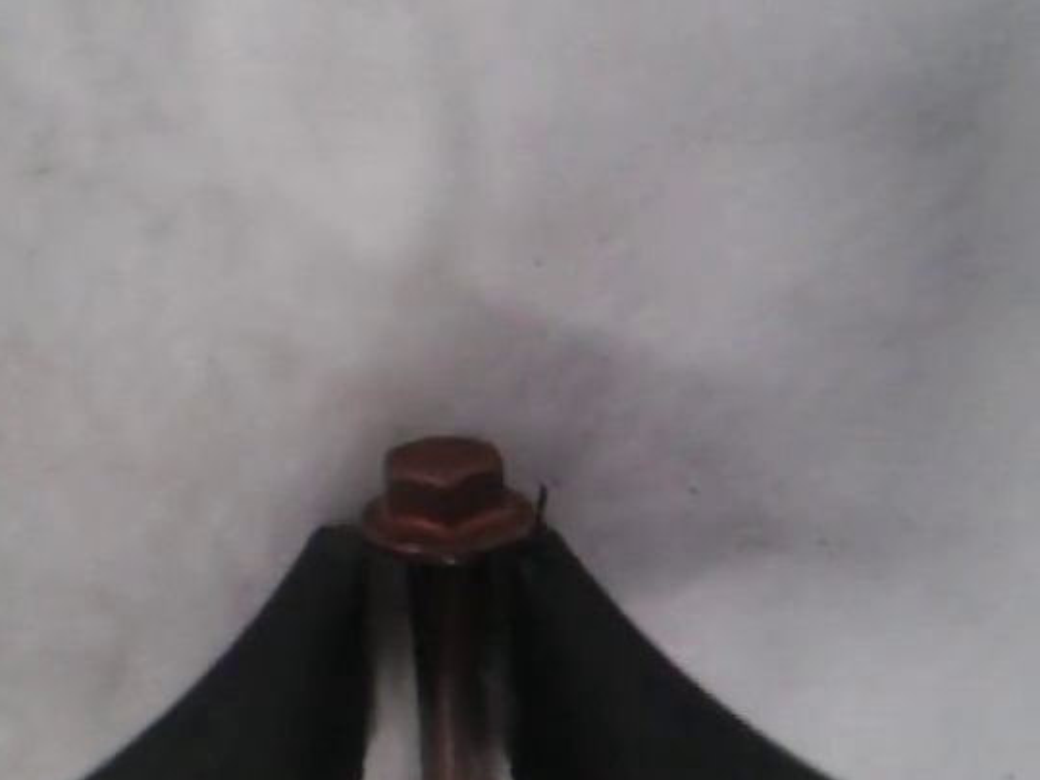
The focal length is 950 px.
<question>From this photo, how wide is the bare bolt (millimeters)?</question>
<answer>18 mm</answer>
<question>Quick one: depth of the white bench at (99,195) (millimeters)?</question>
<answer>119 mm</answer>
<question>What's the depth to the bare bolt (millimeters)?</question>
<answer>112 mm</answer>
